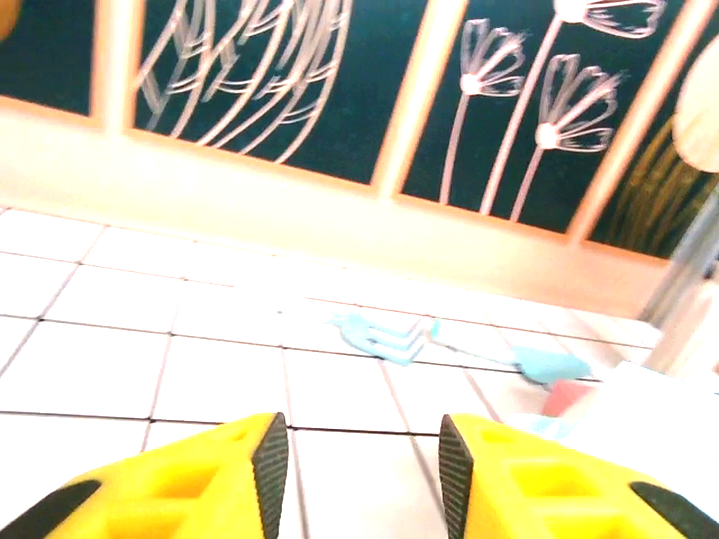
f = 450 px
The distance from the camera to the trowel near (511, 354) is 51cm.
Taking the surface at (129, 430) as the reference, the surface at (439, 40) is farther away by 26cm.
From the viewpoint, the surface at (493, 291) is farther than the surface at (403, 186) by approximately 10cm.
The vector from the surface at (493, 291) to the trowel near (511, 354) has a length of 23cm.
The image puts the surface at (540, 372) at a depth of 51cm.
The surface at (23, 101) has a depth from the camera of 48cm.
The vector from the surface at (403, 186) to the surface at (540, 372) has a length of 30cm.
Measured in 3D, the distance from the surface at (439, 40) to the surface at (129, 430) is 54cm.
